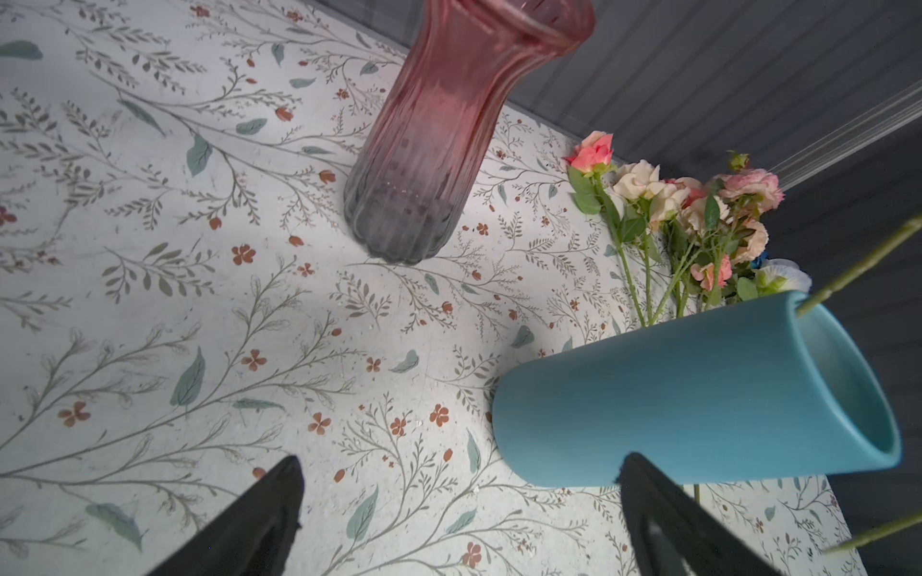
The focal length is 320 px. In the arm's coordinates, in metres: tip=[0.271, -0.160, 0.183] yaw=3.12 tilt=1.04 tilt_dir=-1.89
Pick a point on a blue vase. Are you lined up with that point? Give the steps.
Blue vase: at (741, 390)
Spot straight below the gripper: (354, 474)
Error right in the image ≈ 0.118 m
Error up in the image ≈ 0.028 m
Image right, in the arm's axes = (cos(yaw), sin(yaw)) = (cos(3.12), sin(3.12)) = (-1.000, 0.022)
Image up, in the arm's axes = (-sin(yaw), cos(yaw)) = (-0.022, -1.000)
Move = error right · image right + error up · image up = 0.118 · (-1.000, 0.022) + 0.028 · (-0.022, -1.000) = (-0.119, -0.025) m
New position = tip + move = (0.271, -0.160) + (-0.119, -0.025) = (0.152, -0.185) m
Length of the move = √((-0.119)² + (-0.025)²) = 0.122 m
Lined up (within 0.02 m)? 0.122 ≥ 0.02, so no
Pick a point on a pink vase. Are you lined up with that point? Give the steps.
Pink vase: at (484, 41)
Spot straight below the gripper: (354, 474)
Error right in the image ≈ -0.003 m
Error up in the image ≈ 0.161 m
Image right, in the arm's axes = (cos(yaw), sin(yaw)) = (cos(3.12), sin(3.12)) = (-1.000, 0.022)
Image up, in the arm's axes = (-sin(yaw), cos(yaw)) = (-0.022, -1.000)
Move = error right · image right + error up · image up = -0.003 · (-1.000, 0.022) + 0.161 · (-0.022, -1.000) = (-0.001, -0.161) m
New position = tip + move = (0.271, -0.160) + (-0.001, -0.161) = (0.270, -0.321) m
Length of the move = √((-0.001)² + (-0.161)²) = 0.161 m
Lined up (within 0.02 m)? 0.161 ≥ 0.02, so no
